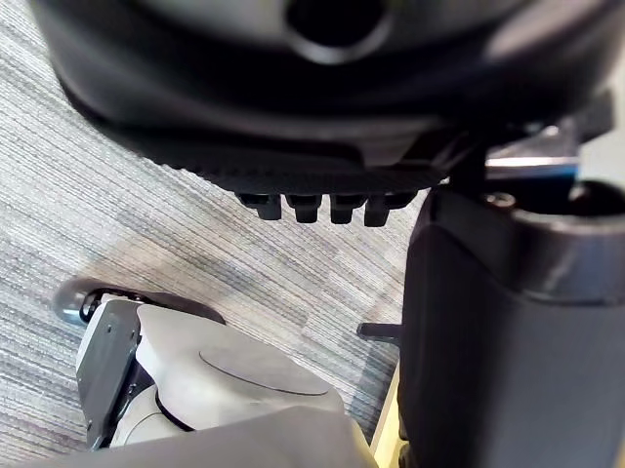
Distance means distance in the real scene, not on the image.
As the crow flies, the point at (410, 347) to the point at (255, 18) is 6 centimetres.
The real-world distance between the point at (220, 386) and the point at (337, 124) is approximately 11 centimetres.
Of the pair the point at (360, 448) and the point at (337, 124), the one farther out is the point at (360, 448).
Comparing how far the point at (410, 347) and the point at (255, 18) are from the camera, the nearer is the point at (255, 18).
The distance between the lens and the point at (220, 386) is 11 centimetres.
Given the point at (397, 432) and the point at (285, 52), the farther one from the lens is the point at (397, 432).
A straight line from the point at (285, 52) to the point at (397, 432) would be 48 centimetres long.
